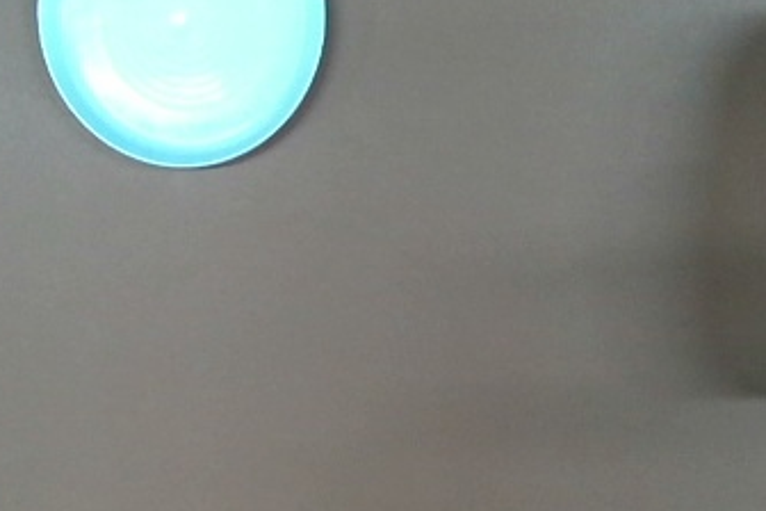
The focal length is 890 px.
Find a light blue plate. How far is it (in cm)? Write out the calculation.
Pixel: (181, 7)
Opposite edges: (37, 12), (324, 12)
Apparent span = 324 − 37 = 287 px
Real span ≈ 18.5 cm
Depth = focal length × real span ÷ apparent span = 890 × 18.5 ÷ 287 = 57.4 cm
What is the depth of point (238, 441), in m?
0.649
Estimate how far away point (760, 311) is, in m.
0.610
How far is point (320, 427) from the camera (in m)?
0.644
